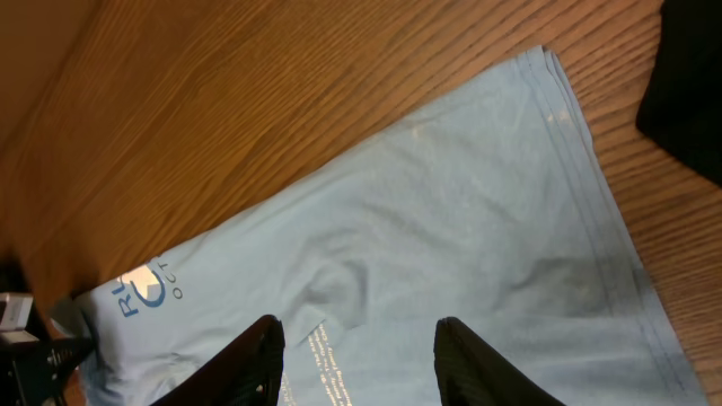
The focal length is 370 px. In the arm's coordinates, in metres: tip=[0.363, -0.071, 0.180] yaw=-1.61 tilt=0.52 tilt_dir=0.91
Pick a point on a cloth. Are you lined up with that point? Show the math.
Cloth: at (455, 221)
Spot straight below the gripper: (469, 217)
Offset right in the image ≈ -0.010 m
Offset up in the image ≈ -0.003 m
Image right, in the arm's axes = (cos(yaw), sin(yaw)) = (cos(-1.61), sin(-1.61)) = (-0.039, -0.999)
Image up, in the arm's axes = (-sin(yaw), cos(yaw)) = (0.999, -0.039)
Move = offset right × image right + offset up × image up = -0.010 × (-0.039, -0.999) + (-0.003) × (0.999, -0.039) = (-0.003, 0.010) m
Goal = tip + move = (0.363, -0.071) + (-0.003, 0.010) = (0.360, -0.061) m
Length of the move = √((-0.003)² + 0.010²) = 0.010 m
Lined up (within 0.02 m)? 0.010 < 0.02, so yes
